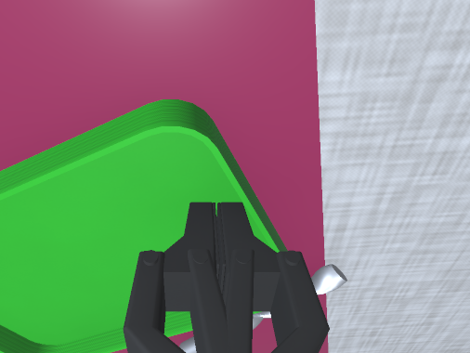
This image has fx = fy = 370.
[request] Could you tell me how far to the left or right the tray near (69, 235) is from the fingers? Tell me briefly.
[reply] About 2.4 inches left.
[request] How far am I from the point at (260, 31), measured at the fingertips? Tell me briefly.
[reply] Close to 2.8 inches.
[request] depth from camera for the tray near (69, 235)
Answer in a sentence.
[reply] The tray near (69, 235) sits about 6.1 inches away.
